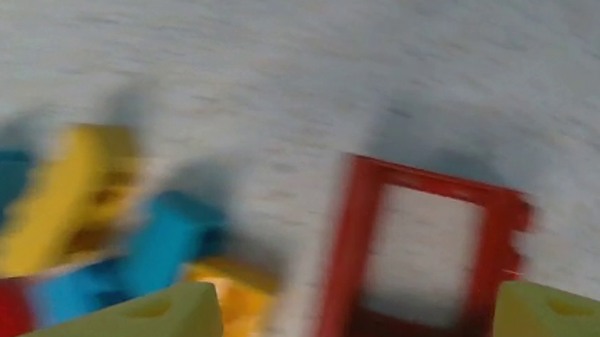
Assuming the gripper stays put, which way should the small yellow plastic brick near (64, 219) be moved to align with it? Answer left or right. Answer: right
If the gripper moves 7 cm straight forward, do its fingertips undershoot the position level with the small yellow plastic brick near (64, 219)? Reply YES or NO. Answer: YES
